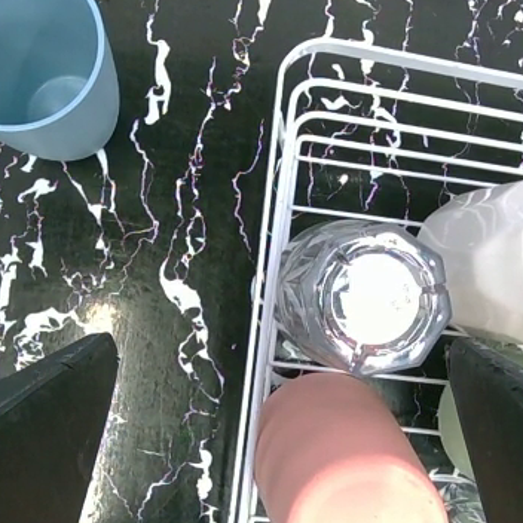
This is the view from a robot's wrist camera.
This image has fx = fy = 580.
How far is the pink cup at pixel (354, 505) from me, looking through this camera?
Options: 12.0 cm | 20.4 cm
Answer:
20.4 cm
Is the pink cup at pixel (354, 505) right of the gripper or left of it?
Options: right | left
Answer:
right
Lateral offset direction of the blue cup at pixel (11, 52) relative to the TCP: left or right?
Options: left | right
Answer:
left
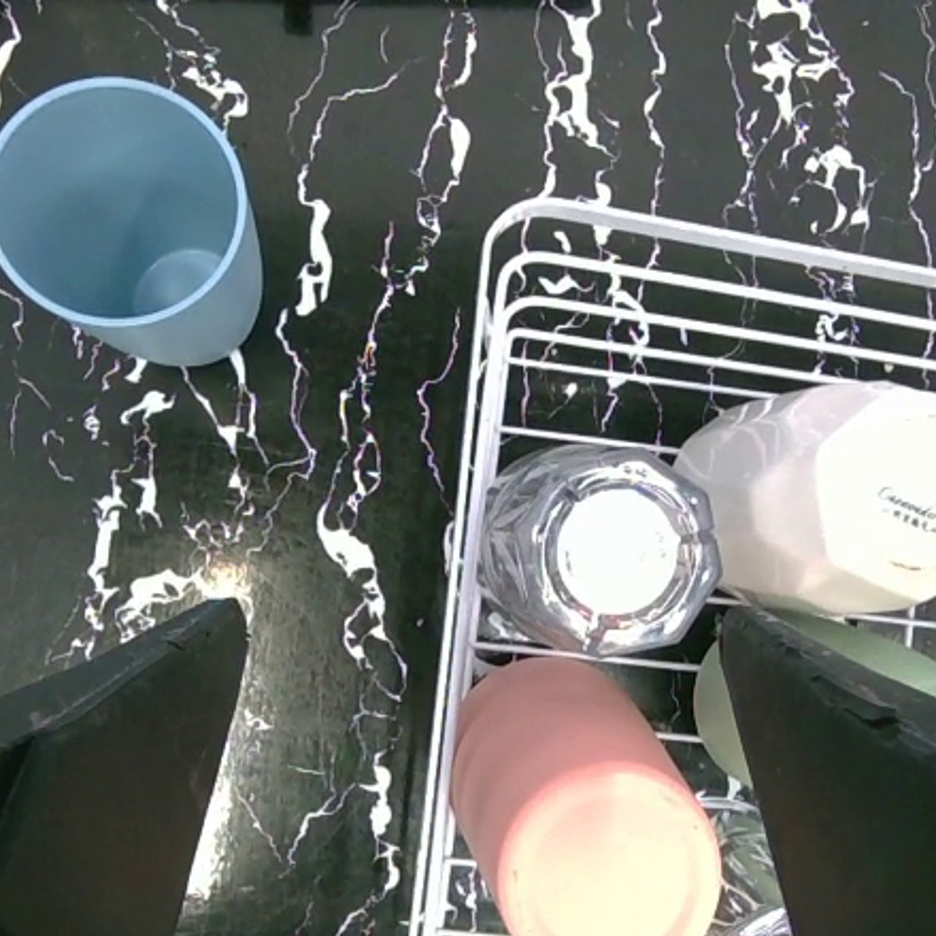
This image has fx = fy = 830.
How far is the blue cup at pixel (118, 213) from me, looking through this camera?
Options: 56.3 cm | 31.1 cm | 17.2 cm
Answer:
31.1 cm
Is the pink cup at pixel (590, 839) right of the gripper or left of it?
Options: right | left
Answer:
right
Lateral offset direction of the blue cup at pixel (118, 213) relative to the TCP: left or right?
Options: left | right
Answer:
left
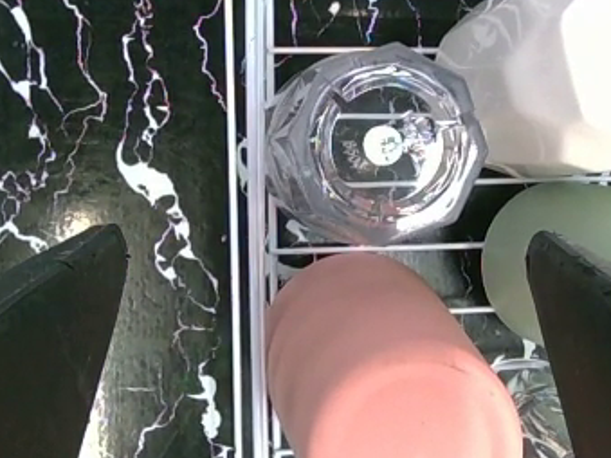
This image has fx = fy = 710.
How far is the pink cup from me, looking through this camera?
Options: 9.4 cm | 18.7 cm | 37.4 cm | 74.7 cm
Answer:
18.7 cm
Is the pink cup right of the gripper or left of it?
Options: right | left
Answer:
right
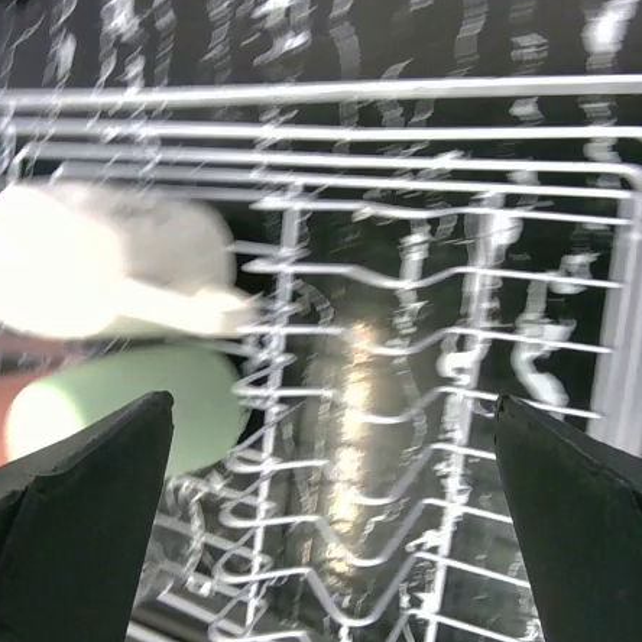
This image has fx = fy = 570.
How far is the pale green tumbler from me, looking through this camera?
Options: 121.2 cm | 266.2 cm | 25.1 cm | 55.2 cm
Answer:
25.1 cm
Is the pale green tumbler right of the gripper or left of it?
Options: right | left
Answer:
left
